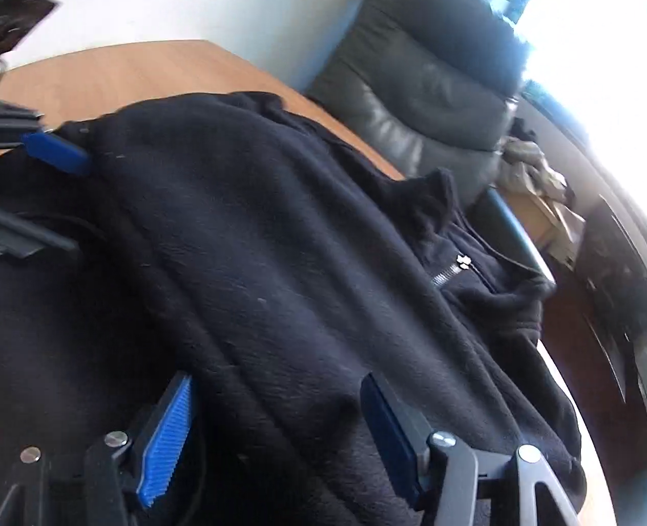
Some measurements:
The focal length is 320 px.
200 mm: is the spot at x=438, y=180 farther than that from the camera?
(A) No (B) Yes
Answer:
(B)
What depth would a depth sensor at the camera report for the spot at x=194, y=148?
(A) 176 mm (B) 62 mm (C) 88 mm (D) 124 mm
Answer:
(A)
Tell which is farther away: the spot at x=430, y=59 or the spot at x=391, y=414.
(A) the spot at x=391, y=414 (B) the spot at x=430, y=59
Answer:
(B)
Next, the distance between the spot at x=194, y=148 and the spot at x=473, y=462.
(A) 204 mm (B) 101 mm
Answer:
(A)
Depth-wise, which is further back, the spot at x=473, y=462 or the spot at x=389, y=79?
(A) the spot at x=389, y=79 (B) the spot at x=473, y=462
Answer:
(A)
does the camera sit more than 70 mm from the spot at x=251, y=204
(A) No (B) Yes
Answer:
(B)
